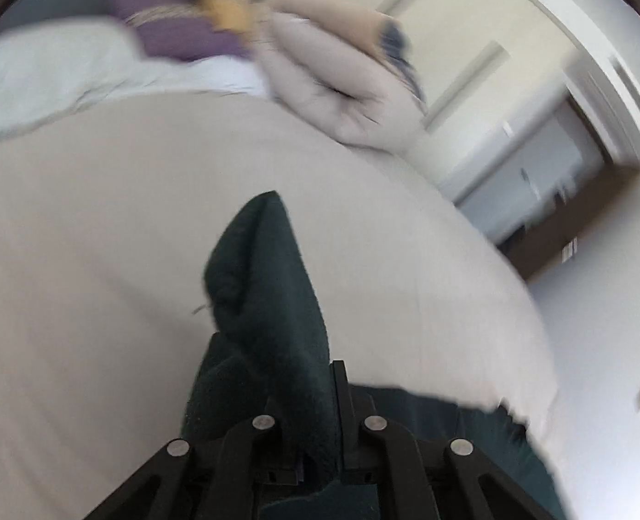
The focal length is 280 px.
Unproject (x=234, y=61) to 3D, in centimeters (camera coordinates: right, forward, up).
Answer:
(-22.4, 59.2, 53.9)

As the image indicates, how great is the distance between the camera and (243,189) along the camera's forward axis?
304 mm

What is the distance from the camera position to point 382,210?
0.500 metres

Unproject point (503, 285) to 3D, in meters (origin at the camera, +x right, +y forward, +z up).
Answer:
(0.587, 0.763, -0.066)

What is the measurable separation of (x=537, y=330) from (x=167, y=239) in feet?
3.586

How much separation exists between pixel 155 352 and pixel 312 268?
16.9cm

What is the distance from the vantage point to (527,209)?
247.3 centimetres

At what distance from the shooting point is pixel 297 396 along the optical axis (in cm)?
7.6

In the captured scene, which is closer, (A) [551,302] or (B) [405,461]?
(B) [405,461]

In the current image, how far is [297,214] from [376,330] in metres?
0.157

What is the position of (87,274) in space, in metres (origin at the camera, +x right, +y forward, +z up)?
(-0.156, 0.142, -0.004)

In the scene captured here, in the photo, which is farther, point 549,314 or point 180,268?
point 549,314

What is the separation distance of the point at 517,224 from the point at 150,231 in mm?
3411

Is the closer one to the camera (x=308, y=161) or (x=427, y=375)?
(x=427, y=375)

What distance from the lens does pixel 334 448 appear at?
7.0 centimetres

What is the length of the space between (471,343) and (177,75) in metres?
0.755

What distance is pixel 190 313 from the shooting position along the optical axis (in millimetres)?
174

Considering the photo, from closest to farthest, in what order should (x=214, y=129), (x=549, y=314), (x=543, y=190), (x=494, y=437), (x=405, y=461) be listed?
(x=405, y=461)
(x=494, y=437)
(x=214, y=129)
(x=549, y=314)
(x=543, y=190)

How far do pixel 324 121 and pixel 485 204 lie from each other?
247.0 centimetres

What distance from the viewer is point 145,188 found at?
0.740ft

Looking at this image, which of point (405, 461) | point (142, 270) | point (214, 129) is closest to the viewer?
point (405, 461)

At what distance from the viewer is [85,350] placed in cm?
11.3

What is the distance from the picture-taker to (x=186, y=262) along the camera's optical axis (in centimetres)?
19.8
